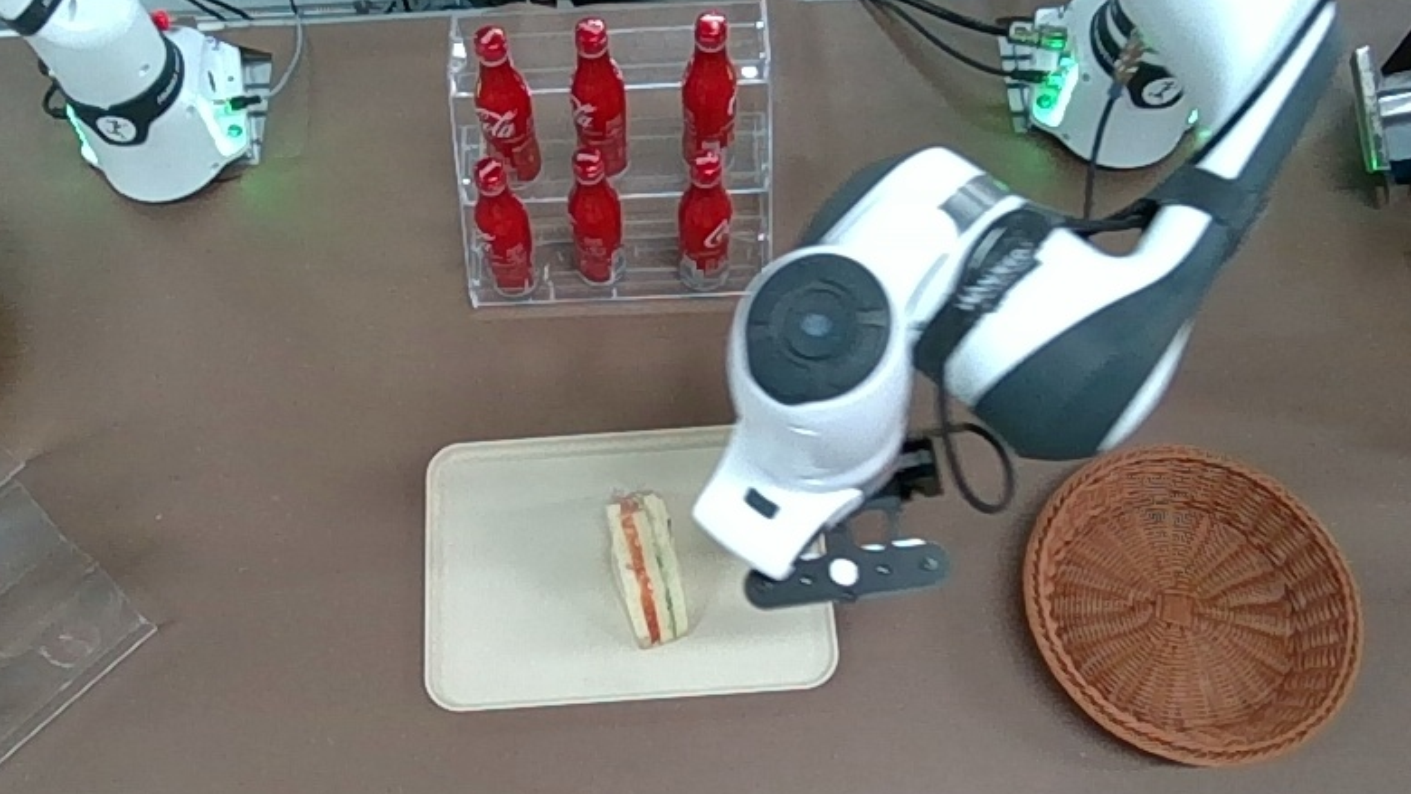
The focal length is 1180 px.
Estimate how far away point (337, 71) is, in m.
1.37
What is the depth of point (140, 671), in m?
1.11
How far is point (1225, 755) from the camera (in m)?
0.98
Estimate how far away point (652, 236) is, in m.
1.25
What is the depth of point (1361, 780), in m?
1.02
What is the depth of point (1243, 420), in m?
1.15
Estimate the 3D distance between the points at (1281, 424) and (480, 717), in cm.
81.9
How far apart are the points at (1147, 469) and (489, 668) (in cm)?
63.4
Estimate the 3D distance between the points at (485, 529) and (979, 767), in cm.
50.4
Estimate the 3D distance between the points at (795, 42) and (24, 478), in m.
0.95
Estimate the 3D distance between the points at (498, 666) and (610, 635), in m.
0.11
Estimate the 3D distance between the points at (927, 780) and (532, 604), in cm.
38.9
